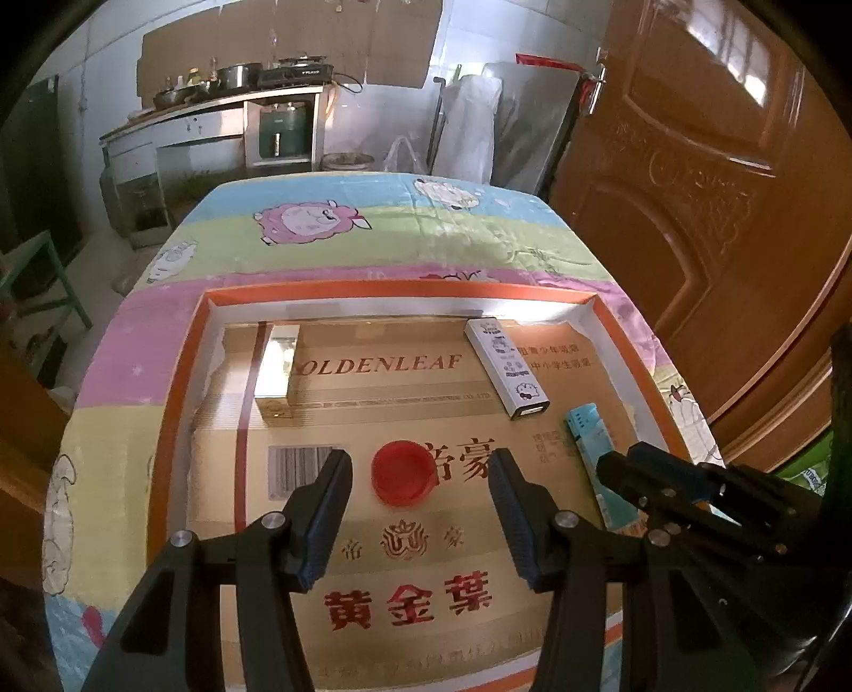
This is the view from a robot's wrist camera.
> If the gold box at <277, 373> stays put, which way does the lighter at <586, 431> go to reach it, right or left?
A) right B) left
B
> Look at the gold box at <277, 373>. Is the sheep-patterned cloth at <330, 224> farther from the camera than that, or closer?
A) farther B) closer
A
> Across the image, toward the white cartoon-printed box at <506, 368>, which way does the gold box at <277, 373> need to go? Left or right?
A) left B) right
B
> Considering the gripper fingers open to 7 centimeters, is the red bottle cap at <402, 474> too wide to fit between them?
A) No B) Yes
A
